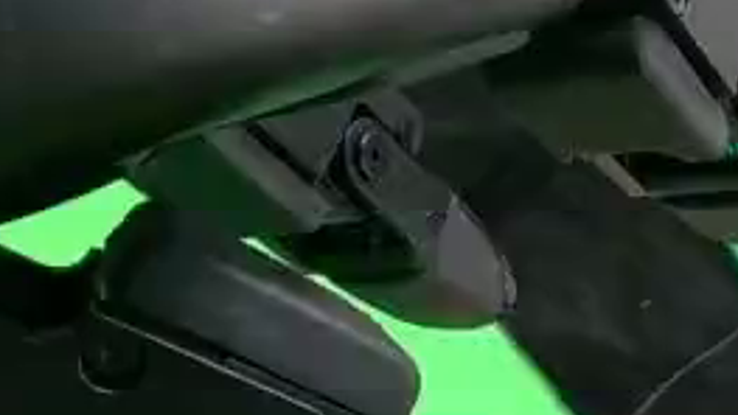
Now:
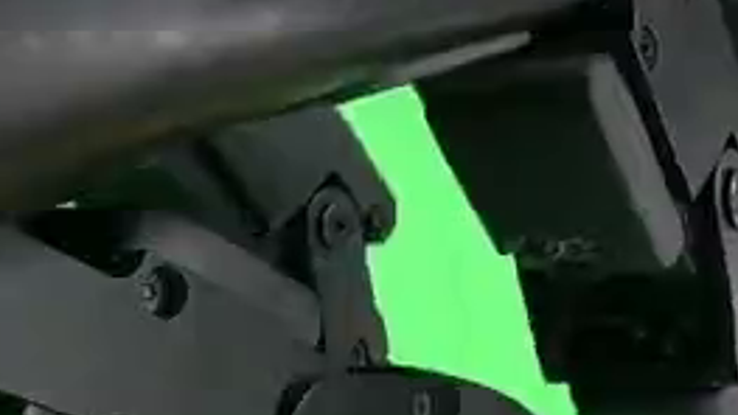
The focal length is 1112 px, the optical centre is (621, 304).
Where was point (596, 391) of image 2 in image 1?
moved
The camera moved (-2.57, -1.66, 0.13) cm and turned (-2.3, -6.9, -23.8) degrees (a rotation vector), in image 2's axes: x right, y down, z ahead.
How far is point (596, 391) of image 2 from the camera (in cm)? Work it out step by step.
Same point in image 1: it moved, so can't triangulate
Depth ≈ 14.2 cm
